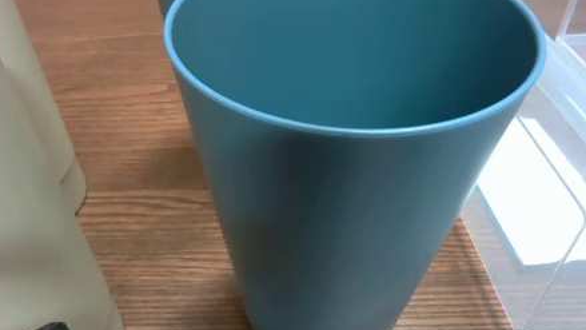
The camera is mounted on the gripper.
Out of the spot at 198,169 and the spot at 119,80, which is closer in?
the spot at 198,169

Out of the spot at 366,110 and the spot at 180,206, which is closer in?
the spot at 366,110

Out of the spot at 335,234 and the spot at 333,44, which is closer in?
the spot at 335,234

